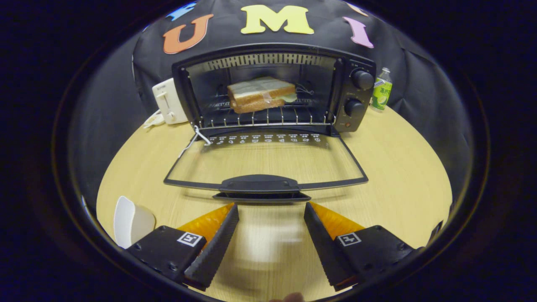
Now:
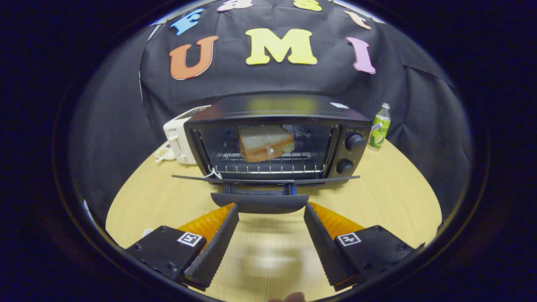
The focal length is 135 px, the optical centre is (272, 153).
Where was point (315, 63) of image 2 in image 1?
[312, 33]
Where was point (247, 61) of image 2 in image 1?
[242, 31]
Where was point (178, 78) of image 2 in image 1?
[171, 52]
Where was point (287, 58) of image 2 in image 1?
[283, 28]
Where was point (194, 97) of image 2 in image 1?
hidden
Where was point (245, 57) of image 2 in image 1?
[240, 28]
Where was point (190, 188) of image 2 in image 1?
[175, 147]
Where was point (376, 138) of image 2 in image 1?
[379, 98]
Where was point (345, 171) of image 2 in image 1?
[354, 113]
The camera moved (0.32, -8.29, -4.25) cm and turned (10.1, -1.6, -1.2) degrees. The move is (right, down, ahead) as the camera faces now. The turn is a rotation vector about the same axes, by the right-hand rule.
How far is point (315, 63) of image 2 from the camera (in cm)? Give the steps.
Same point in image 1: (312, 33)
Lens distortion: too large to triangulate
Depth by eye ≈ 49.5 cm
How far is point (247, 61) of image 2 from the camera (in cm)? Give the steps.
Same point in image 1: (242, 31)
Lens distortion: too large to triangulate
Depth by eye ≈ 48.7 cm
